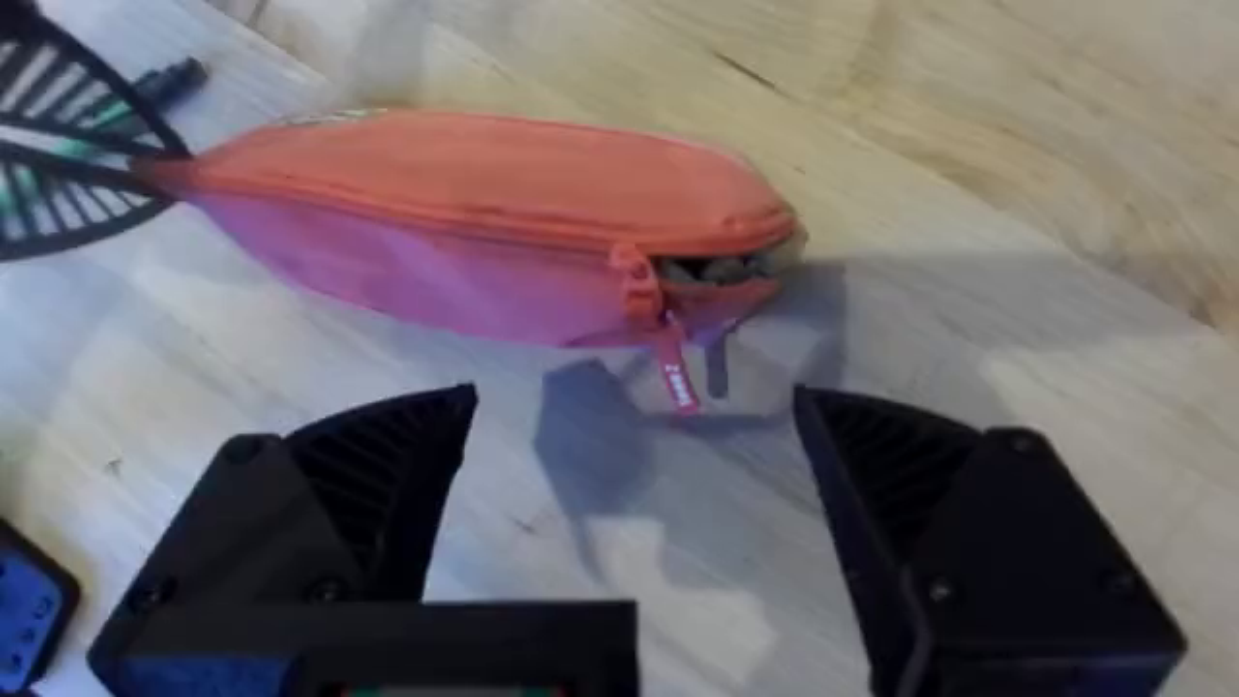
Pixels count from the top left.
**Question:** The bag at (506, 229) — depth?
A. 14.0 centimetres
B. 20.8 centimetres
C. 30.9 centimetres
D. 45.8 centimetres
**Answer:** B

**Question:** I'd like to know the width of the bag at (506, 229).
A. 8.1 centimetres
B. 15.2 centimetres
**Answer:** A

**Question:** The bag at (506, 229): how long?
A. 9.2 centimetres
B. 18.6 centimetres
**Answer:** B

